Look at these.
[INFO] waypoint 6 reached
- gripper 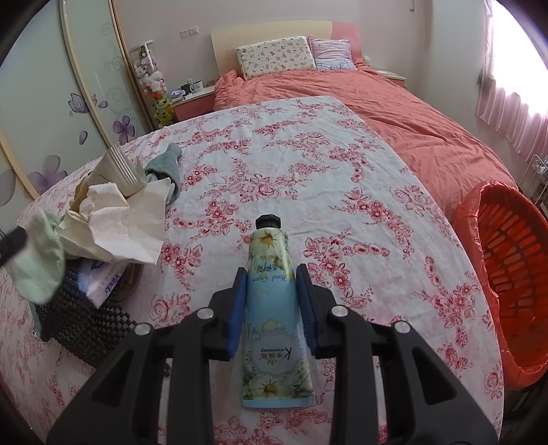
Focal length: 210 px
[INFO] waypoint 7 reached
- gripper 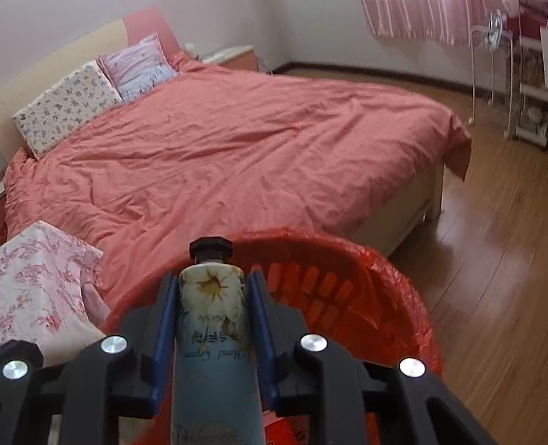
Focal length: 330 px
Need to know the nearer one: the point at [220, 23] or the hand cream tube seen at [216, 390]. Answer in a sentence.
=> The hand cream tube seen at [216, 390] is closer to the camera.
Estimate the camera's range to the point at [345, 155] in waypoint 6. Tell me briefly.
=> The depth is 0.209 metres.
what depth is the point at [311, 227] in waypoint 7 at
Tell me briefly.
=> That's 0.683 metres.
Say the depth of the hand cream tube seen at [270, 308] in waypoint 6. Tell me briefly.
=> That's 0.099 metres.
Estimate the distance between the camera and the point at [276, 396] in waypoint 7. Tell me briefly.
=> Around 0.072 metres.
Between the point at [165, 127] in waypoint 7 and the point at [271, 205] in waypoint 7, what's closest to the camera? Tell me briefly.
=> the point at [271, 205] in waypoint 7
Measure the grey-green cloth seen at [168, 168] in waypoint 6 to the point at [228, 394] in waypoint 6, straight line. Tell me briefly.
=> About 0.203 metres.
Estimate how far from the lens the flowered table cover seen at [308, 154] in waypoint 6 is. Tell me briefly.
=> Roughly 0.214 metres.
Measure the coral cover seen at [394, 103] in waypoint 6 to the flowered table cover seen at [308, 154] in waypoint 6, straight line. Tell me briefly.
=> Looks like 1.218 metres.
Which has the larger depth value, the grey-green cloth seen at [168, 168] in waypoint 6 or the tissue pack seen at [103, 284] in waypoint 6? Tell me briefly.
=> The more distant is the grey-green cloth.
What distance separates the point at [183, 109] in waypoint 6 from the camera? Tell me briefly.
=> That's 1.599 metres.
